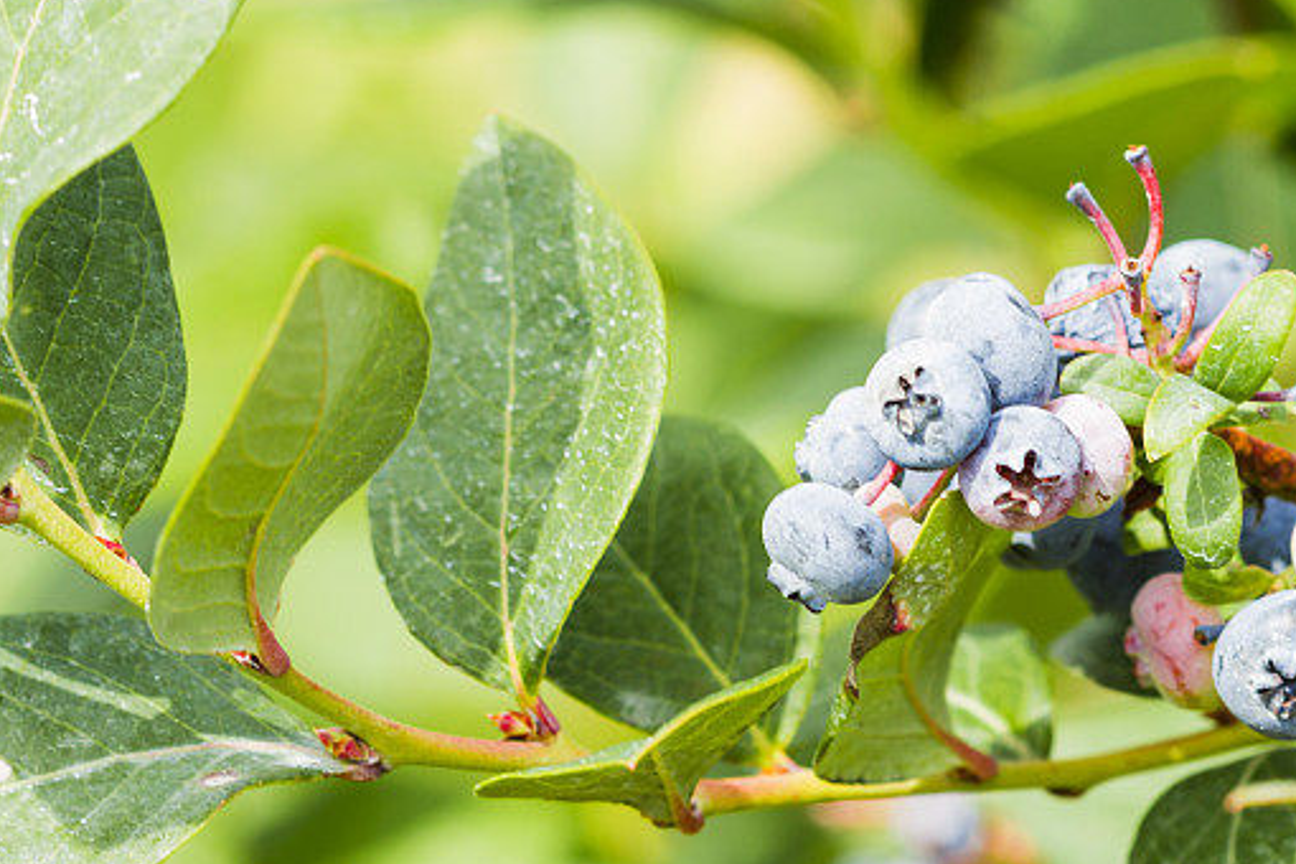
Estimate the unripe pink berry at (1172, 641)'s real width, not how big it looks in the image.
13 mm
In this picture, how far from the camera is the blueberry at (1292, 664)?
257 mm
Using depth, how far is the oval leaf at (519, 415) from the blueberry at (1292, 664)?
79 mm
